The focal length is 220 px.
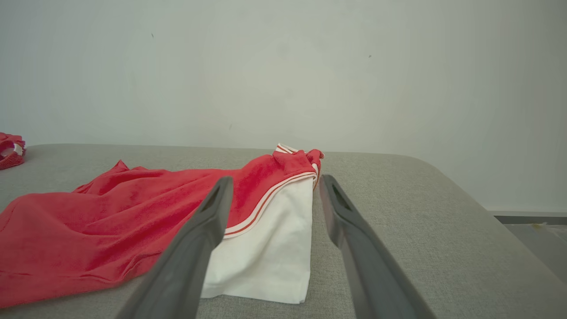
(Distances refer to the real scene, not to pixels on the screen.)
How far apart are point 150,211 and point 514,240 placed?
1.550ft

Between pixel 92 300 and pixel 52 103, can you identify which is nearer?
pixel 92 300

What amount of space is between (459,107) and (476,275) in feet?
1.860

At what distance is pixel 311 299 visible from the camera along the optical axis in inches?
7.92

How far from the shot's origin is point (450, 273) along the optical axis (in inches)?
8.84

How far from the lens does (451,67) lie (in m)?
0.559

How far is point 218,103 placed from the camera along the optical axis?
631 millimetres

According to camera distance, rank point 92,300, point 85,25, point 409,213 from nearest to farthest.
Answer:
point 92,300, point 409,213, point 85,25

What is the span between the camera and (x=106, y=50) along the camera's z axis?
0.576 m

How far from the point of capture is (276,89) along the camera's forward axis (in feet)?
1.989

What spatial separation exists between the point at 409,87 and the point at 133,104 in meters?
0.799

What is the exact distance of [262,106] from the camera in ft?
2.064

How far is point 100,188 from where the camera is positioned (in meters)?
0.290

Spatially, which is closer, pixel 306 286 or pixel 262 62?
pixel 306 286

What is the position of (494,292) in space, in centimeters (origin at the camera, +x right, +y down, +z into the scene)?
(21.3, 11.8, 20.8)

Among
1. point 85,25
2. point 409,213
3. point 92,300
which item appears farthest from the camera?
point 85,25

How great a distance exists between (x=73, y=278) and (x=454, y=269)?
0.387 m

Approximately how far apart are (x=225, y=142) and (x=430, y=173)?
0.554 metres

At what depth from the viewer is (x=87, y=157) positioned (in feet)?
1.403

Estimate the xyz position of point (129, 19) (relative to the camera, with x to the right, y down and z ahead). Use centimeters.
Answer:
(-40.3, -40.8, 54.2)

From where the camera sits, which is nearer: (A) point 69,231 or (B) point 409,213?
(A) point 69,231

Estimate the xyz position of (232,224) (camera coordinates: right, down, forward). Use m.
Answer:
(-0.057, 0.054, 0.238)

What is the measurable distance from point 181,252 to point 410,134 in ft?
2.375
